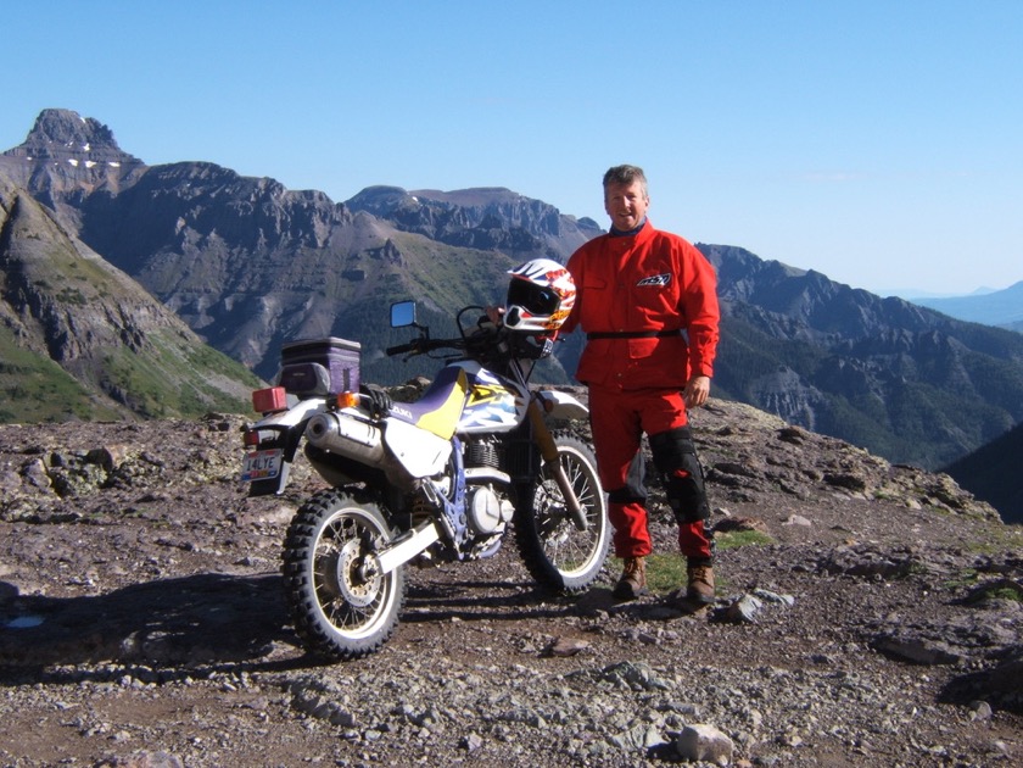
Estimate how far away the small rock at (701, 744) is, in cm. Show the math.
Endpoints: (676, 740), (734, 748)
Real size: about 24.1 cm
Apparent size = sqrt((734 - 676)^2 + (748 - 740)^2) = 59 px
Focal length: about 1070 px
Depth = focal length * real size / apparent size = 1070 * 24.1 / 59 = 437.1 cm
